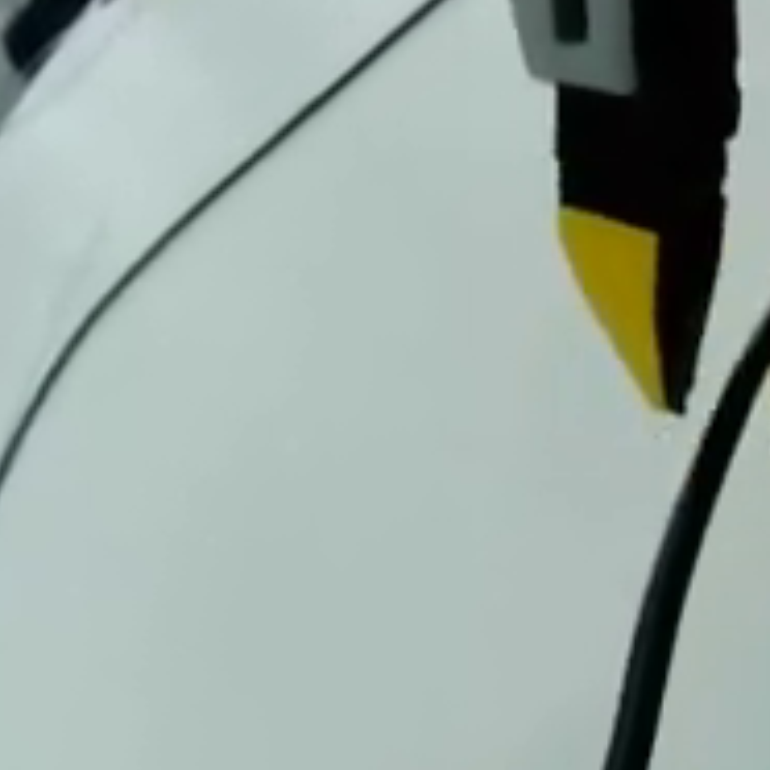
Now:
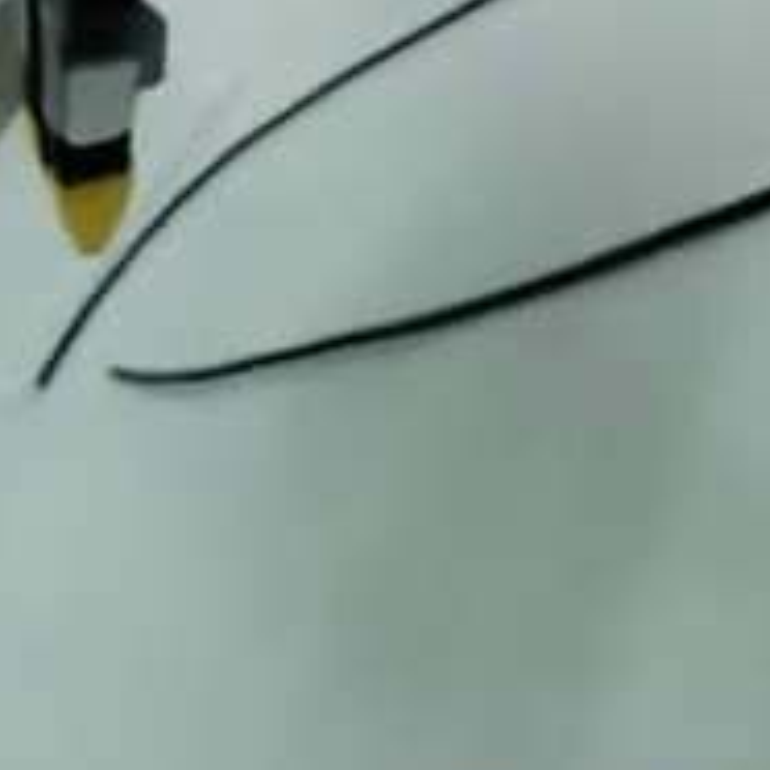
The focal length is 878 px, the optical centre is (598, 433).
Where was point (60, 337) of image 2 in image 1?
out of view
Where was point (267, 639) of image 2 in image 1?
out of view
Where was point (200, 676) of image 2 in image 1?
out of view
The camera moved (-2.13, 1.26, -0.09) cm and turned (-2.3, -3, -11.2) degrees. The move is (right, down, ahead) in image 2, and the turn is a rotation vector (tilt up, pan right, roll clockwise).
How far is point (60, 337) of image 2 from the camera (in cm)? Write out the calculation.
In image 1: out of view, so can't triangulate
Depth by eye ≈ 47.9 cm
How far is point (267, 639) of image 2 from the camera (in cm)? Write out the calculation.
In image 1: out of view, so can't triangulate
Depth by eye ≈ 28.5 cm
